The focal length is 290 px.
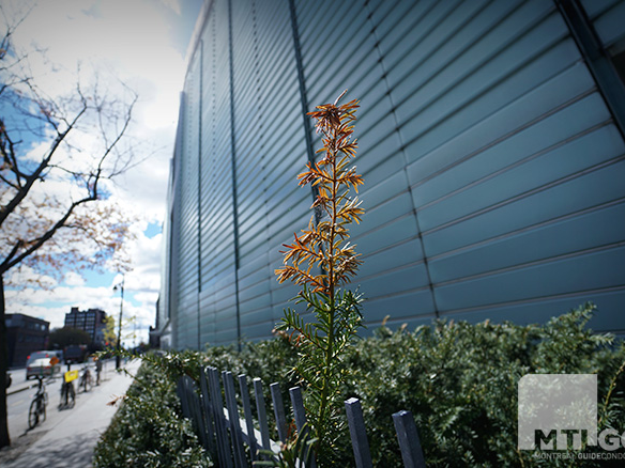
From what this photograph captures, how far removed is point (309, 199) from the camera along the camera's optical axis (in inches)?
247

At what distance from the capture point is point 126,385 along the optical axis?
1349 cm

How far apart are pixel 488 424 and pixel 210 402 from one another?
1.98 meters

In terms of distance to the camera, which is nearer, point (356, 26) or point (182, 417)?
point (182, 417)

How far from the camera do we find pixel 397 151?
448 cm

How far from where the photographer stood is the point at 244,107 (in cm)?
1039

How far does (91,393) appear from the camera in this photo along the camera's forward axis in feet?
40.7

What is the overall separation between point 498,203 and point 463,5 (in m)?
2.67

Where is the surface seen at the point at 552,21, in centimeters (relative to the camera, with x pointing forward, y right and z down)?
(298, 243, -216)

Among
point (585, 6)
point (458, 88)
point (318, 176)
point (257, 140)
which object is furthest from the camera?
point (257, 140)

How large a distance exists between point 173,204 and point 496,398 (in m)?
28.7

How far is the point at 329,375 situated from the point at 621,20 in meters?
3.94

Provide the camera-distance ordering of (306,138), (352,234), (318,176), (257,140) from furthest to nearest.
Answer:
(257,140)
(306,138)
(352,234)
(318,176)

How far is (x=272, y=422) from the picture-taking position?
209cm

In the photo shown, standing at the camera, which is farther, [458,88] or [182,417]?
[458,88]

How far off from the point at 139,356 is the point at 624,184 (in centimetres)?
419

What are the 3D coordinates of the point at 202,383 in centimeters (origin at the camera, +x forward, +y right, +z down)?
(242, -92, 125)

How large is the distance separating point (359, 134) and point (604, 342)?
4.38 m

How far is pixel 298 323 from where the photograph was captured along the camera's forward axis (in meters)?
0.86

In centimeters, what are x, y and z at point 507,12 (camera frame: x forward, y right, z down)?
(336, 223, -254)

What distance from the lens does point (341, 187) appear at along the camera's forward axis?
16.9 feet

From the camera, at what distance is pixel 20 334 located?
187 feet

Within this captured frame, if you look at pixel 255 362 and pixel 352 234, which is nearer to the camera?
pixel 255 362
